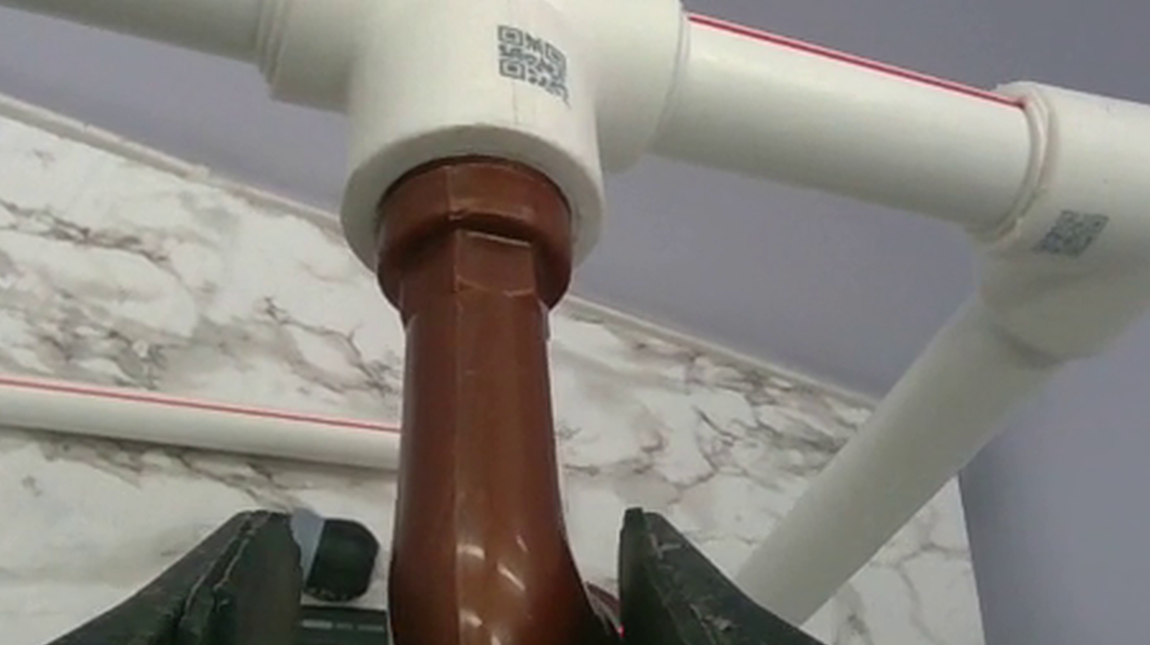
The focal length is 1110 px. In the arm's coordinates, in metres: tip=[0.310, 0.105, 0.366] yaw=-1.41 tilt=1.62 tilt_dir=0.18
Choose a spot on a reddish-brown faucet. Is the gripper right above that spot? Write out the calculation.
Reddish-brown faucet: pixel (480, 439)
Spot straight below the gripper: (454, 534)
Offset right in the picture ≈ -0.003 m
Offset up in the picture ≈ -0.005 m, after correcting for the viewing angle (in raw pixels, the point is above the landing spot)
Picture right, in the arm's axes = (cos(yaw), sin(yaw)) = (cos(-1.41), sin(-1.41)) = (0.160, -0.987)
Picture up, in the arm's axes = (-sin(yaw), cos(yaw)) = (0.987, 0.160)
Move = offset right × picture right + offset up × picture up = -0.003 × (0.160, -0.987) + (-0.005) × (0.987, 0.160) = (-0.005, 0.002) m
Goal = tip + move = (0.310, 0.105) + (-0.005, 0.002) = (0.305, 0.107) m
Distance to move = √((-0.005)² + 0.002²) = 0.005 m
Lined up (within 0.02 m)? 0.005 < 0.02, so yes
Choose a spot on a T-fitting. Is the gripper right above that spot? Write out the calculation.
T-fitting: pixel (508, 57)
Spot straight below the gripper: (454, 534)
Offset right in the picture ≈ -0.004 m
Offset up in the picture ≈ 0.051 m
Picture right, in the arm's axes = (cos(yaw), sin(yaw)) = (cos(-1.41), sin(-1.41)) = (0.160, -0.987)
Picture up, in the arm's axes = (-sin(yaw), cos(yaw)) = (0.987, 0.160)
Move = offset right × picture right + offset up × picture up = -0.004 × (0.160, -0.987) + 0.051 × (0.987, 0.160) = (0.050, 0.012) m
Goal = tip + move = (0.310, 0.105) + (0.050, 0.012) = (0.360, 0.117) m
Distance to move = √(0.050² + 0.012²) = 0.051 m
Lined up (within 0.02 m)? 0.051 ≥ 0.02, so no
